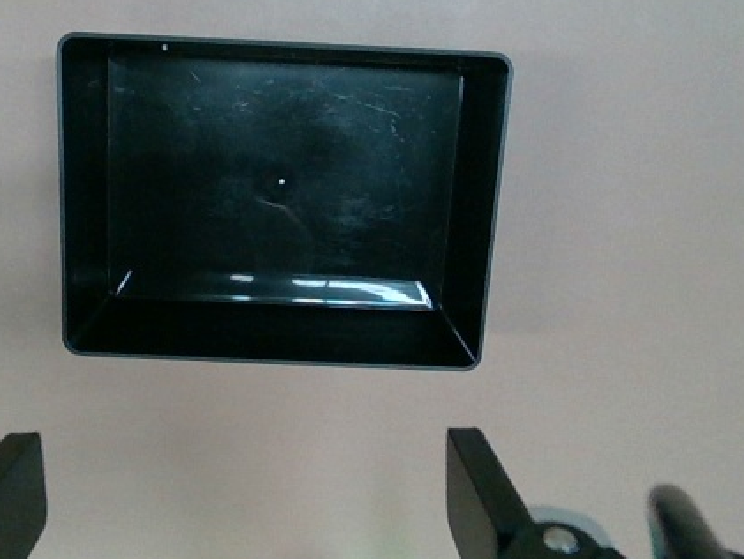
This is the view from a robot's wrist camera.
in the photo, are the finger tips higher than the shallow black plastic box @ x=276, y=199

no

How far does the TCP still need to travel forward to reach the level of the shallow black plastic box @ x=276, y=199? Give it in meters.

0.438m

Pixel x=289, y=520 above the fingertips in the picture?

no

